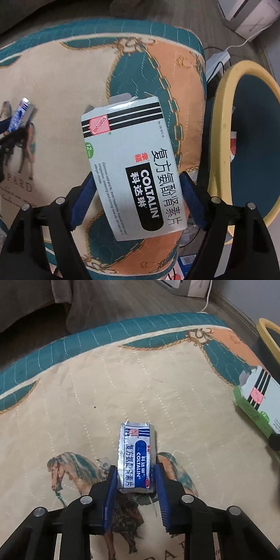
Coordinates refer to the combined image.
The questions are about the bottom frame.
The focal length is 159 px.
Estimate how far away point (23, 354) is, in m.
0.47
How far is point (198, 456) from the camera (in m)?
0.13
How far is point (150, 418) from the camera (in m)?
0.14
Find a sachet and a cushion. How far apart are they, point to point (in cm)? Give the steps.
Sachet: at (136, 459), depth ~ 11.9 cm
Cushion: at (60, 394), depth ~ 14.7 cm
Gap in the image plane ~ 9.8 cm
Depth gap = 14.7 - 11.9 = 2.8 cm
Straight-line distance = sqrt(gap in the image plane**2 + depth gap**2) = sqrt(9.8**2 + 2.8**2) = 10.2 cm
